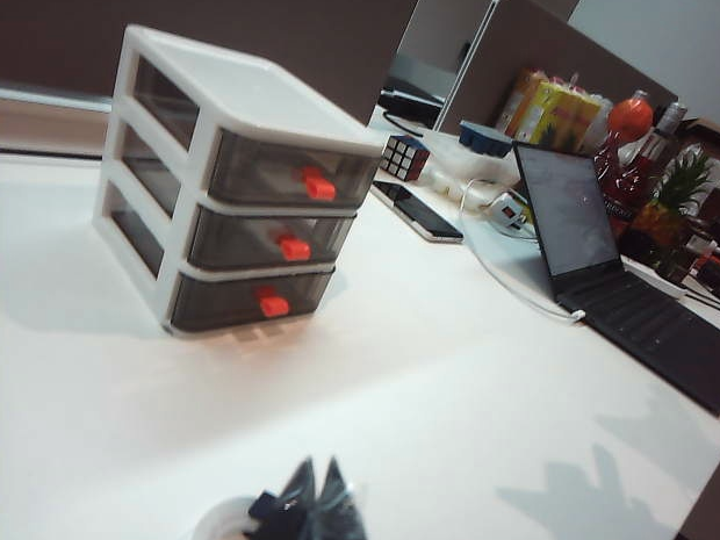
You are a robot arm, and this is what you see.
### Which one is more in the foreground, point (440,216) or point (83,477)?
point (83,477)

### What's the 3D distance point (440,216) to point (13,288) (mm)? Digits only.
572

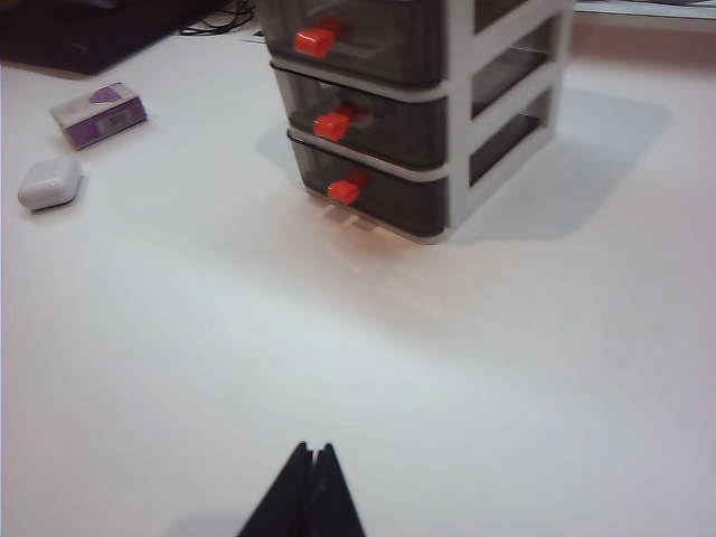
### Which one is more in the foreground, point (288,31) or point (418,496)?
point (418,496)

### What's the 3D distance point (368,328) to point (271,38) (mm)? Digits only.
172

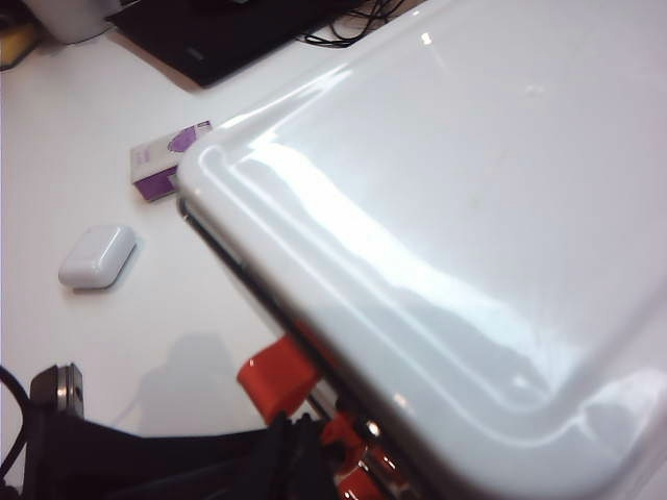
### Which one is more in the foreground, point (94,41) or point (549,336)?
point (549,336)

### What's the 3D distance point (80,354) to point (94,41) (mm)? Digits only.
634

